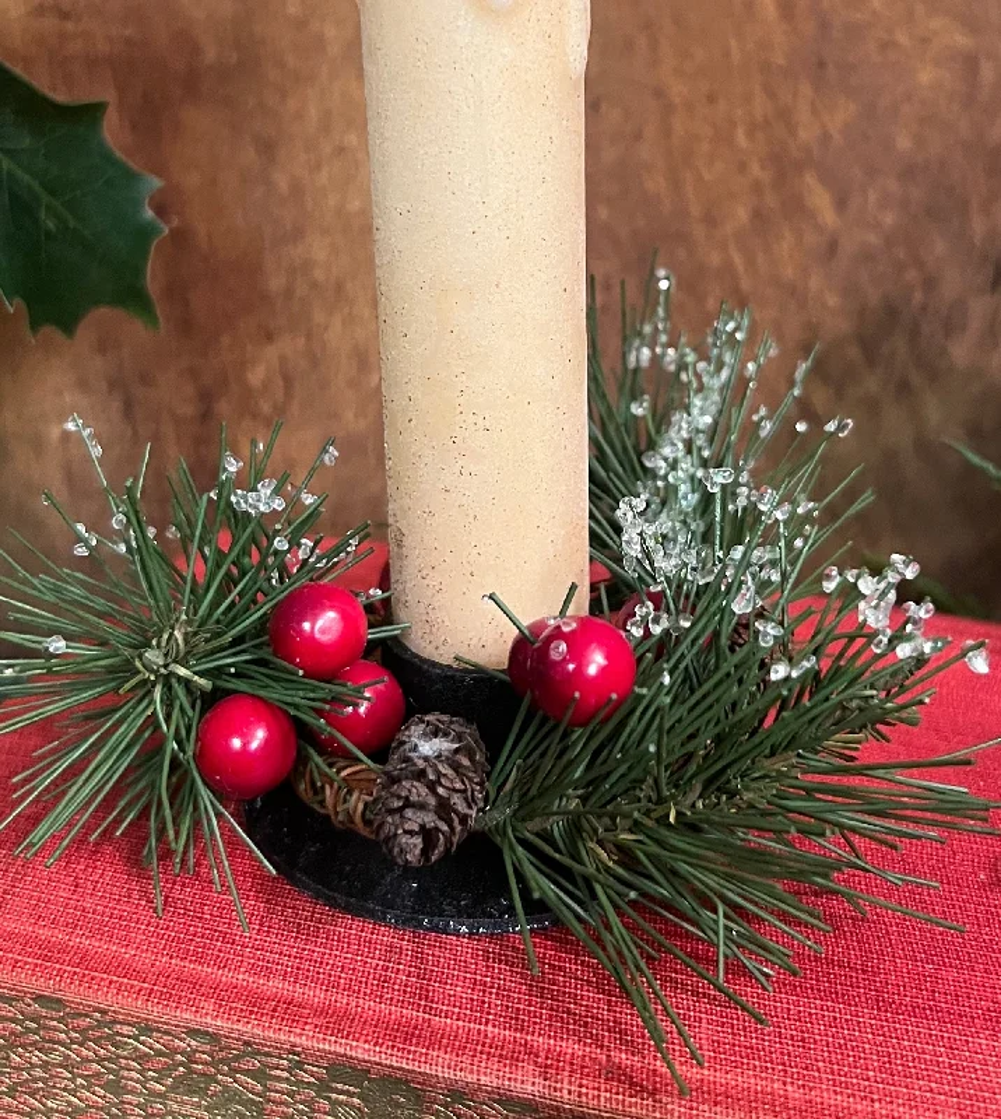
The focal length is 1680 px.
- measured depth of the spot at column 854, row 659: 0.178 m
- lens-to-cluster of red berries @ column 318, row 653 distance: 0.185 m
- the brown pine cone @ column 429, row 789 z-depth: 0.178 m
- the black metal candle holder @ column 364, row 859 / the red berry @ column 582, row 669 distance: 0.036 m
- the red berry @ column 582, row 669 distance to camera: 0.177 m
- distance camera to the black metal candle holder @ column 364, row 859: 0.191 m
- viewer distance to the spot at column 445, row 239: 0.178 m
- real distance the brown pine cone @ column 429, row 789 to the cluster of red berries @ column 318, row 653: 0.020 m
